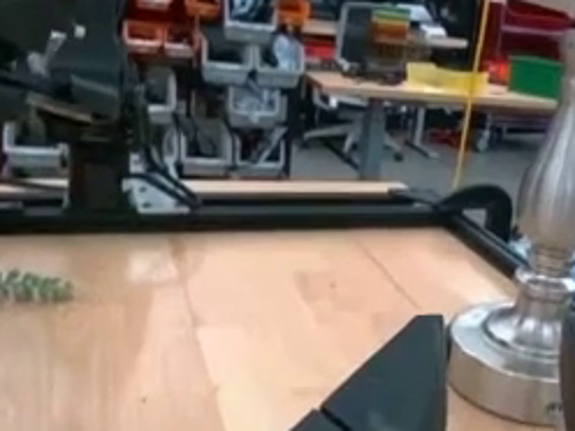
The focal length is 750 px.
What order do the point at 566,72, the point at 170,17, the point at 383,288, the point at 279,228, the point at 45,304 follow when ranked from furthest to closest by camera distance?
1. the point at 170,17
2. the point at 279,228
3. the point at 383,288
4. the point at 45,304
5. the point at 566,72

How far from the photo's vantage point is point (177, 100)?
2.38 m

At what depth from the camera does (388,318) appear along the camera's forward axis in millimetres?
606

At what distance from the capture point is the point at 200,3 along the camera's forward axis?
2.25 meters

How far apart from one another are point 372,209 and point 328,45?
2.18 meters

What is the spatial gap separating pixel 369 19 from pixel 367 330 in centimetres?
253.9

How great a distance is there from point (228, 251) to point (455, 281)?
216mm

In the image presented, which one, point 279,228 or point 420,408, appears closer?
point 420,408

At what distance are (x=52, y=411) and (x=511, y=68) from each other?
8.143 ft

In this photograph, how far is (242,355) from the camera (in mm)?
535

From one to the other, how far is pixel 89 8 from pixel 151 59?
1.66m

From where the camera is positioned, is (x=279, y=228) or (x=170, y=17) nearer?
(x=279, y=228)

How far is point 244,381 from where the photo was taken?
19.88 inches

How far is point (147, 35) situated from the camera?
230.6 centimetres

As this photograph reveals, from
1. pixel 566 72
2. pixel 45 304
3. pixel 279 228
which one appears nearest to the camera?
pixel 566 72

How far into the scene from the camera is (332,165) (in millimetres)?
3984

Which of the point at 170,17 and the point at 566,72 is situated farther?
the point at 170,17

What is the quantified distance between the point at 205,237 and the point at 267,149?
1736 mm

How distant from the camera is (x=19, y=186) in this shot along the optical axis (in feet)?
2.73

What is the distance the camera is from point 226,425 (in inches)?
17.95

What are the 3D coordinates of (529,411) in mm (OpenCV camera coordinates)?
(154, 125, 457)

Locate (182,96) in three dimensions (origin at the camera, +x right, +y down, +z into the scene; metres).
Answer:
(-0.311, -0.367, 2.398)

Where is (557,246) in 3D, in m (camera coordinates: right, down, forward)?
(0.176, 0.021, 0.468)
